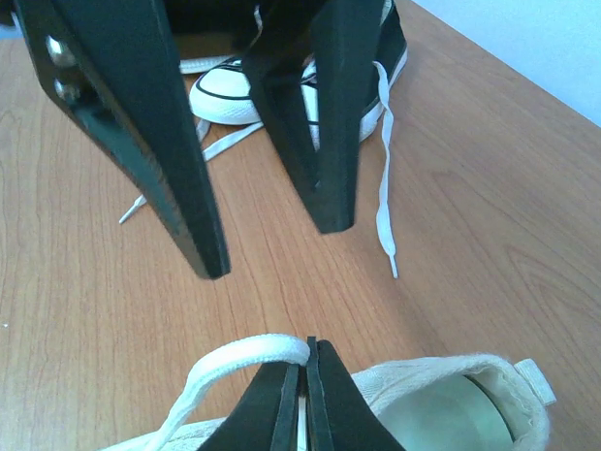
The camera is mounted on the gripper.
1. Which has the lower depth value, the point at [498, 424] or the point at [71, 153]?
the point at [498, 424]
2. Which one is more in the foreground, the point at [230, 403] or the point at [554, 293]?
the point at [230, 403]
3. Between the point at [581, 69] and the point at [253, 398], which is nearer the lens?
the point at [253, 398]
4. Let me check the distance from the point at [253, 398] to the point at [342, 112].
0.075 m
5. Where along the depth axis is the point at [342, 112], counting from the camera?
0.105 m
